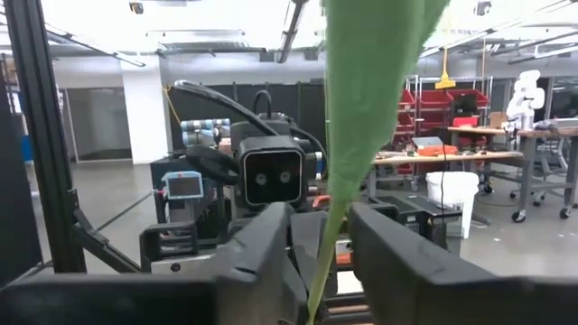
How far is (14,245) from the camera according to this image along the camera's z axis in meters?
2.244

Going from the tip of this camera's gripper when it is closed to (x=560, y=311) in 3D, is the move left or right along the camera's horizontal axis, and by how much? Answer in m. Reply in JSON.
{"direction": "right", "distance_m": 0.023}

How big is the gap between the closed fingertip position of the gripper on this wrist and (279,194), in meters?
0.098

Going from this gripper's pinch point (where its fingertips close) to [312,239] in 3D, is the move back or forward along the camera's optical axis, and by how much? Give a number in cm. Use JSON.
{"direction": "forward", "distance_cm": 5.6}

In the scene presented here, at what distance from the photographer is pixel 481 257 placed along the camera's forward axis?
2.354m

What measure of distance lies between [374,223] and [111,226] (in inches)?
147.31

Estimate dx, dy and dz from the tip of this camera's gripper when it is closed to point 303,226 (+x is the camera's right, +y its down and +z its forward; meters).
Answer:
(-0.002, 0.020, 0.071)

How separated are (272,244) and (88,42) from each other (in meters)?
5.113

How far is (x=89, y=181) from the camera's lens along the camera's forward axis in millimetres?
4636

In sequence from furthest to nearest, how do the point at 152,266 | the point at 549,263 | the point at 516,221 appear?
1. the point at 516,221
2. the point at 549,263
3. the point at 152,266

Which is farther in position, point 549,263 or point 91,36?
point 91,36

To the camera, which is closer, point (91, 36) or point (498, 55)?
point (91, 36)

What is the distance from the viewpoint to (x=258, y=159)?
7.73 inches

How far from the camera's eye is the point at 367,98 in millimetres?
79

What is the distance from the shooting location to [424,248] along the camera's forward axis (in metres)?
0.070

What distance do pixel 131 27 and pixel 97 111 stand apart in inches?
53.93

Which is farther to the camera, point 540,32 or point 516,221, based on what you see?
point 540,32

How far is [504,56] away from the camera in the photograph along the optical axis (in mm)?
4470

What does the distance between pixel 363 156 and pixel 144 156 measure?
5139 mm

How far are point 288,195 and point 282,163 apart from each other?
2.3 centimetres

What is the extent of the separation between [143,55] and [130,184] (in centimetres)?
201.8

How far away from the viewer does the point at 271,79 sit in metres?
4.547

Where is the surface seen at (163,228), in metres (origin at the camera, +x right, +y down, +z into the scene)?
(-0.086, 0.044, 0.199)

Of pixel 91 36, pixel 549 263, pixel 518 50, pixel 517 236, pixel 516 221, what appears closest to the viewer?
pixel 549 263

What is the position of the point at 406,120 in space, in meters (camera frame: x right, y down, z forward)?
(1.573, -0.585, 3.939)

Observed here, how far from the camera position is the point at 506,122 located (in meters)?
3.081

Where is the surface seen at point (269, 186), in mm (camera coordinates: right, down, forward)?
(-14, 16, 203)
